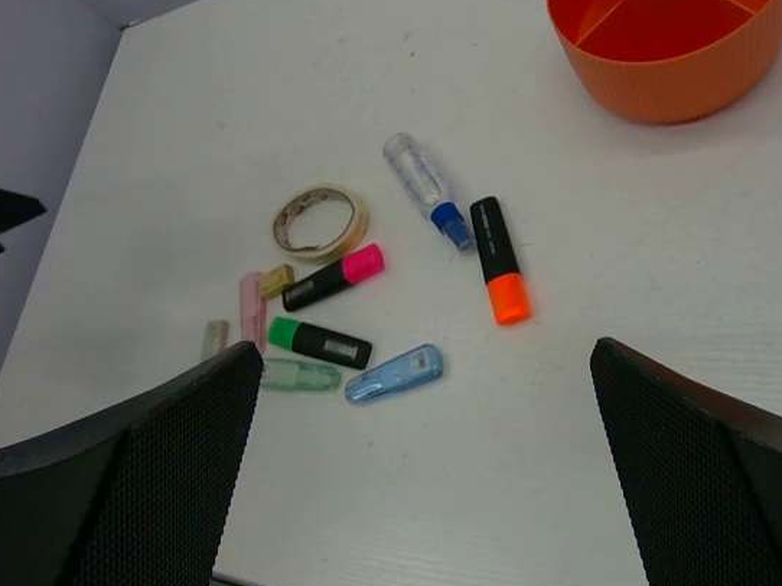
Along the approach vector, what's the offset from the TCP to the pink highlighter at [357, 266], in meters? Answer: Estimated 0.229 meters.
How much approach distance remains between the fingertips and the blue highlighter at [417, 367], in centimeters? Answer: About 13.3 centimeters.
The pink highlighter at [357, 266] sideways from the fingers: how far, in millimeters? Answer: I'd say 62 millimeters to the left.
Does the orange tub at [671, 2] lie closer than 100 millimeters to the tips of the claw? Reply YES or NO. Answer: NO
